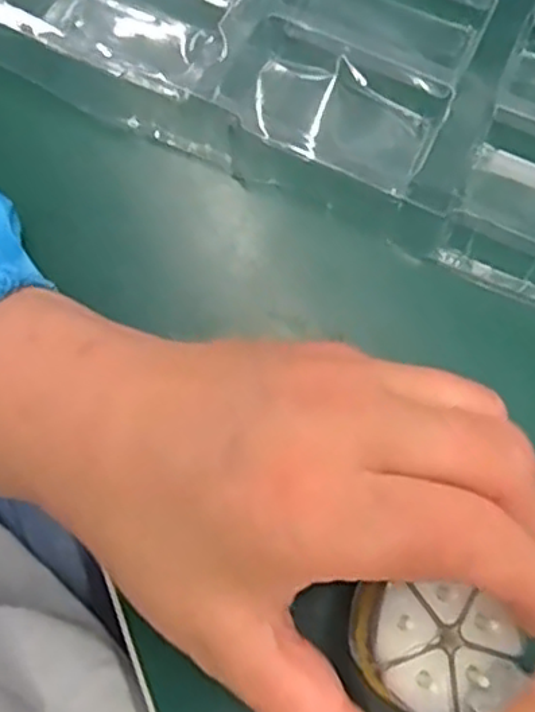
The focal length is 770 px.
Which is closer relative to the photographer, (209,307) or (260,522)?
(260,522)

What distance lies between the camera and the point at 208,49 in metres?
0.318

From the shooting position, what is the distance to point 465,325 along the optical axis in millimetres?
304

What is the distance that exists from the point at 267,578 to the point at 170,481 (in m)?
0.033

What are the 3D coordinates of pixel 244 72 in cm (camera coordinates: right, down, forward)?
(-0.9, -11.7, 30.2)

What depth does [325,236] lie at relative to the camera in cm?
30.3

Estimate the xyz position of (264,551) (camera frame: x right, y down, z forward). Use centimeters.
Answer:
(0.0, 4.4, 18.9)

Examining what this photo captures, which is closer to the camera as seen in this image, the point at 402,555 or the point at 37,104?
the point at 402,555

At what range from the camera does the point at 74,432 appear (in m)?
0.220

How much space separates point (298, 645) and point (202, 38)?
0.240 m

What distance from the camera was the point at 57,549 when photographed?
0.412 meters

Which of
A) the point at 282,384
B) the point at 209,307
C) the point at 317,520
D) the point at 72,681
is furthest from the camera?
the point at 72,681

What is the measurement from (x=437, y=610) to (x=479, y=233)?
0.137 meters

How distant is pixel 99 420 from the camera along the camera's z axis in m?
0.221

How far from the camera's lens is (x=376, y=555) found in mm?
185

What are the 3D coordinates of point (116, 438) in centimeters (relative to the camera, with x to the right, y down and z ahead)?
(-4.0, 2.1, 21.6)

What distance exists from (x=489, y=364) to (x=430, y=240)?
0.054 meters

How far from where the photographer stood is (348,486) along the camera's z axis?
0.188 meters

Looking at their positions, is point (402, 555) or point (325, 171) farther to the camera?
point (325, 171)

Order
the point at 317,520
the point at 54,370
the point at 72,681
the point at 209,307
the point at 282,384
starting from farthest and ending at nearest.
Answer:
the point at 72,681, the point at 209,307, the point at 54,370, the point at 282,384, the point at 317,520

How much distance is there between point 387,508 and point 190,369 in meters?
0.074

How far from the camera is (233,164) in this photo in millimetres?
306
